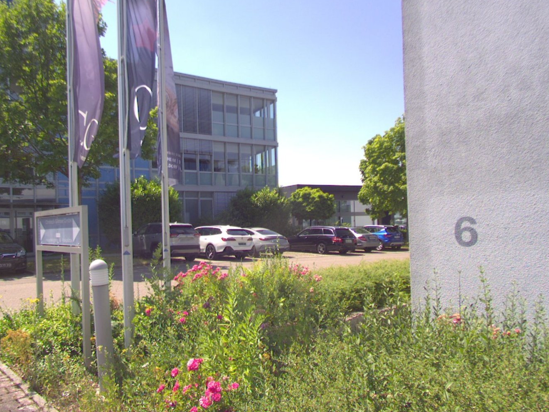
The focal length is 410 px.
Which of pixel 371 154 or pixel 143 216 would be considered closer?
pixel 143 216

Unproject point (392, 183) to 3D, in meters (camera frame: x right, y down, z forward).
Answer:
(7.81, -1.42, 28.98)

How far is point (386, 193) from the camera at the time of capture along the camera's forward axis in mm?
29621

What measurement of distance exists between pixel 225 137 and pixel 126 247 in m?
27.0

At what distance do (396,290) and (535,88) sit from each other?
5381mm

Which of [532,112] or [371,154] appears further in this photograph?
[371,154]

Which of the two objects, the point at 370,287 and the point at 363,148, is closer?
the point at 370,287

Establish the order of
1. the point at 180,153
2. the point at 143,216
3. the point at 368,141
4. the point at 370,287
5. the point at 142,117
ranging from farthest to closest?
the point at 368,141, the point at 143,216, the point at 370,287, the point at 180,153, the point at 142,117

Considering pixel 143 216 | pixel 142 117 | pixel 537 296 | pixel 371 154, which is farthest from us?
pixel 371 154

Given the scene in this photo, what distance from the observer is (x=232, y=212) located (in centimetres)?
2734

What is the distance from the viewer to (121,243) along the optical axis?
419 centimetres

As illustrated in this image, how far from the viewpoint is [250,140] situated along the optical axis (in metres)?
31.7

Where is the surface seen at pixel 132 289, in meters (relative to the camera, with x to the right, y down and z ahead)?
(-3.71, 2.11, 10.41)

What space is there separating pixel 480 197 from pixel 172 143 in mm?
4608

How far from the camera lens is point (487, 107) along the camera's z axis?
573 centimetres

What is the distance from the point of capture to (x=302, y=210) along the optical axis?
35139 mm

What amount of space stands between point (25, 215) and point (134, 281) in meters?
18.1

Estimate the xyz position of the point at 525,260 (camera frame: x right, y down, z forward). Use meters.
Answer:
(3.03, 0.66, 5.45)

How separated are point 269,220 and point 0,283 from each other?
59.1ft

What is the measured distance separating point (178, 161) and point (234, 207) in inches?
830

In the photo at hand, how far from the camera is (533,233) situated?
213 inches

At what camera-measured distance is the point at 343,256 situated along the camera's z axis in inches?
867

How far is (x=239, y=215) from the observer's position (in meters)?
27.4
